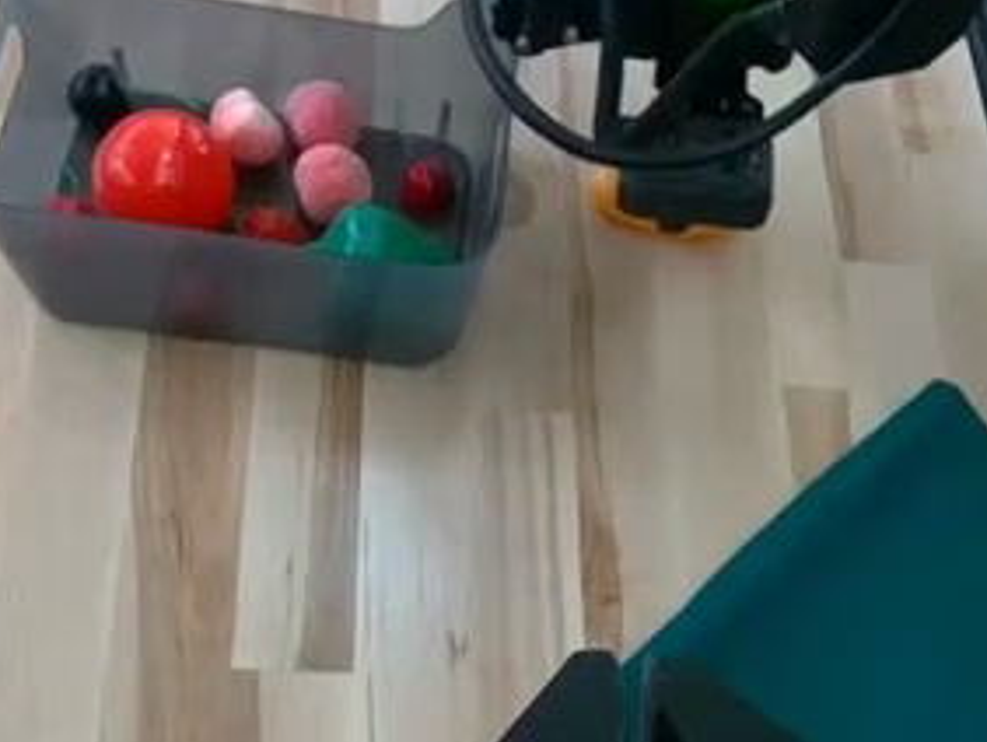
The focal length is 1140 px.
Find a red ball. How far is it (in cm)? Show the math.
Pixel: (162, 173)
Edge pixels: (97, 157), (232, 176)
Span in the image = sqrt((232 - 97)^2 + (176 - 157)^2) = 136 px
Actual span: about 5.2 cm
Distance = focal length * actual span / span in the image = 1140 * 5.2 / 136 = 43.6 cm
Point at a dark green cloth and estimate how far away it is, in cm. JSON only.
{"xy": [908, 603], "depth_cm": 45.8}
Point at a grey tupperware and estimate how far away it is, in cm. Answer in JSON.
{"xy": [113, 274], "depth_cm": 42.2}
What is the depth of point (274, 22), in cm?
47.4
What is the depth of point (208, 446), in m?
0.45
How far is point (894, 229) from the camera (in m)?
0.55
